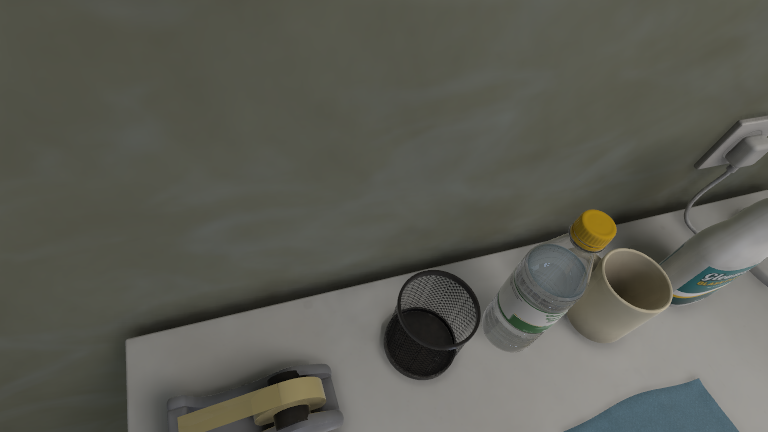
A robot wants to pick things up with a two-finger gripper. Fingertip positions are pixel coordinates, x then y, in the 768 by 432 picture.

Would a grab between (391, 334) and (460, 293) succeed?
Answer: Yes

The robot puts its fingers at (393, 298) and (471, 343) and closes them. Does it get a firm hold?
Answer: Yes

